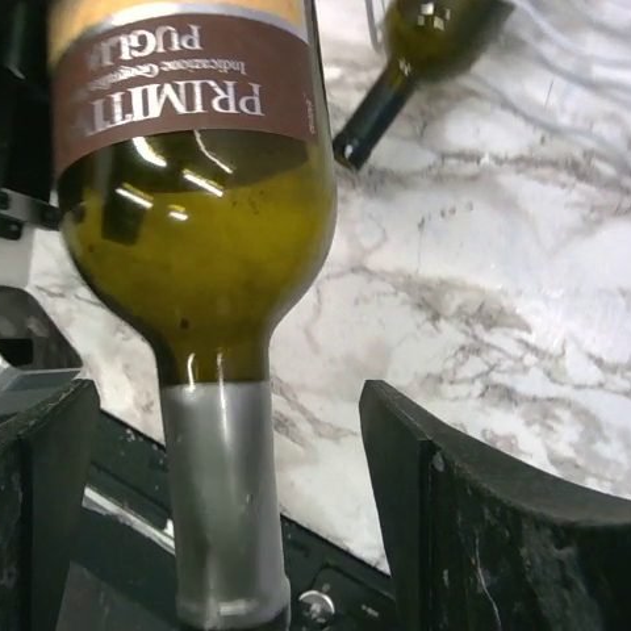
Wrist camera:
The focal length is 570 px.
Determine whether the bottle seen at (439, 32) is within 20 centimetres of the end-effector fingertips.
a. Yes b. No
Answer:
b. No
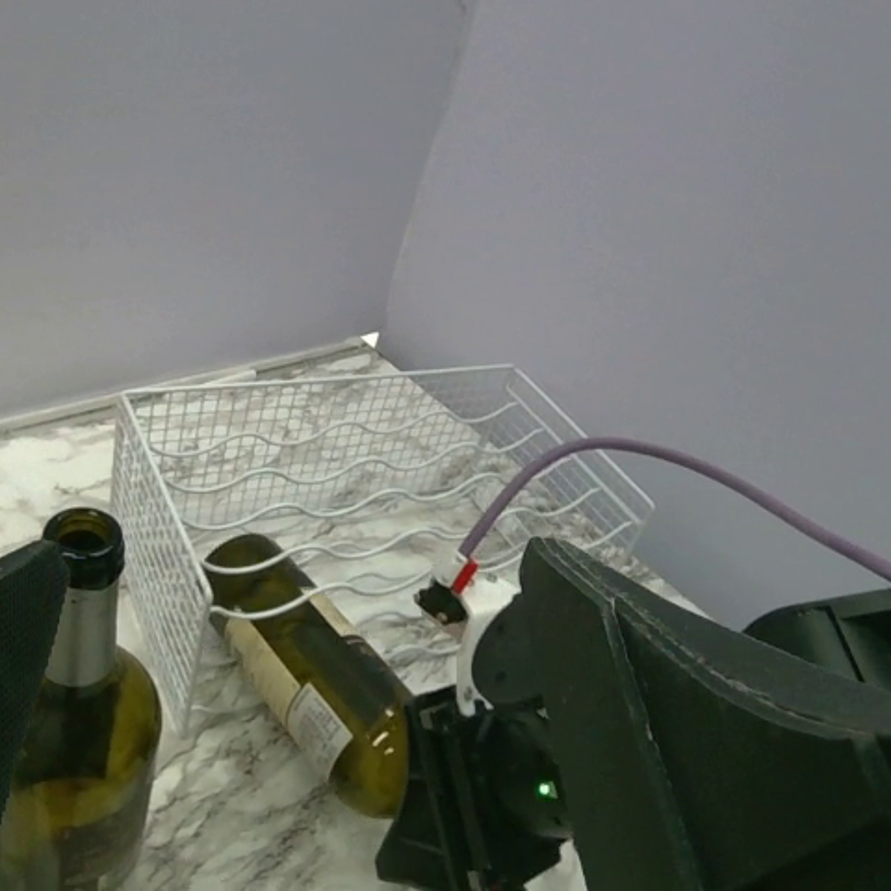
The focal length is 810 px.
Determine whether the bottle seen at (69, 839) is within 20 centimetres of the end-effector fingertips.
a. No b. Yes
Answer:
a. No
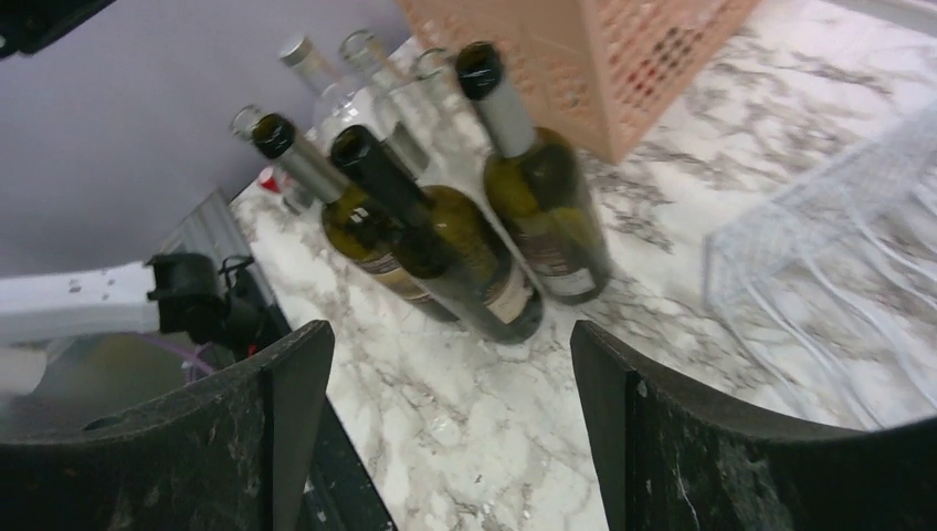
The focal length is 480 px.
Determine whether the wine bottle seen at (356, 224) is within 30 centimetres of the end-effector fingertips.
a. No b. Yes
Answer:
b. Yes
